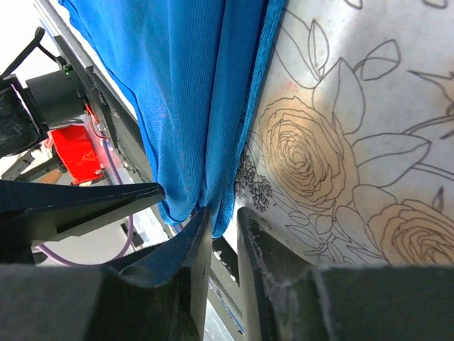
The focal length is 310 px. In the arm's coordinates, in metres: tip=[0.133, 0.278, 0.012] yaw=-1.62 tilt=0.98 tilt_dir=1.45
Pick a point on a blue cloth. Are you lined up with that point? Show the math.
Blue cloth: pixel (181, 49)
Going straight down, the gripper lands at: (230, 208)
Error right in the image: about -0.020 m
Error up in the image: about 0.074 m
Image right, in the arm's axes = (cos(yaw), sin(yaw)) = (cos(-1.62), sin(-1.62)) = (-0.049, -0.999)
Image up, in the arm's axes = (-sin(yaw), cos(yaw)) = (0.999, -0.049)
Move = error right * image right + error up * image up = -0.020 * (-0.049, -0.999) + 0.074 * (0.999, -0.049) = (0.075, 0.016) m
Goal = tip + move = (0.133, 0.278) + (0.075, 0.016) = (0.208, 0.294) m
Distance to move = sqrt(0.075^2 + 0.016^2) = 0.077 m
Lined up (within 0.02 m)? 0.077 >= 0.02, so no
